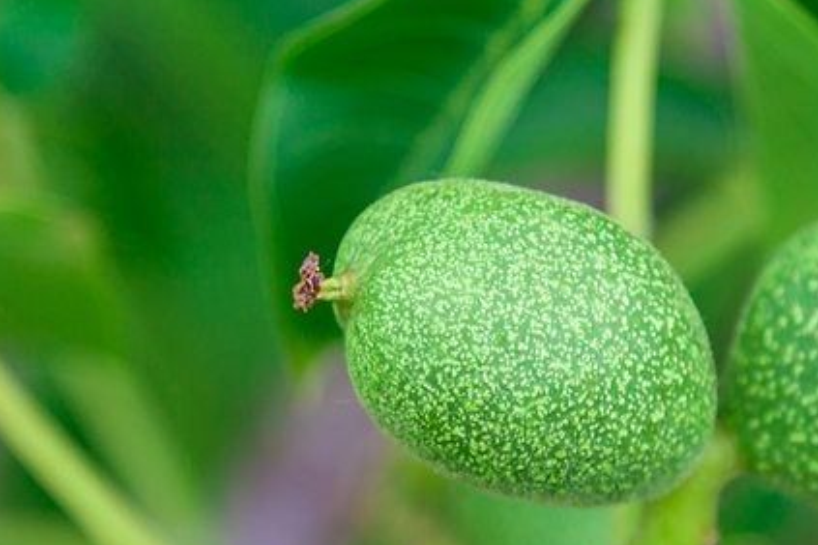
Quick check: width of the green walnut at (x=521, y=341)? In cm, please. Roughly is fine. About 3 centimetres across.
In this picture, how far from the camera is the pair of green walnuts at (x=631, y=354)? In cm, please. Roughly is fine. It's roughly 29 centimetres from the lens.
